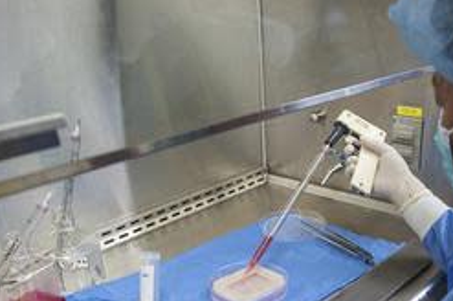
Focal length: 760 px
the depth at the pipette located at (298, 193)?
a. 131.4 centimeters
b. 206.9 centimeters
a.
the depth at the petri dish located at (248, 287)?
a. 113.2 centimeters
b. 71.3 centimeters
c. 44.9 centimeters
a.
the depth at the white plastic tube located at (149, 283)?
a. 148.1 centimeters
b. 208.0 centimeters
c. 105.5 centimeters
c.
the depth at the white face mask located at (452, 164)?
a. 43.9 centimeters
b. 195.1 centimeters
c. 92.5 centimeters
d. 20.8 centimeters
c.
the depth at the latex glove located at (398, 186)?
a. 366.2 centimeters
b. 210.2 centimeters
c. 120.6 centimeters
c.
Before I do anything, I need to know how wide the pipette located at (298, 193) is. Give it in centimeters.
1.1 centimeters
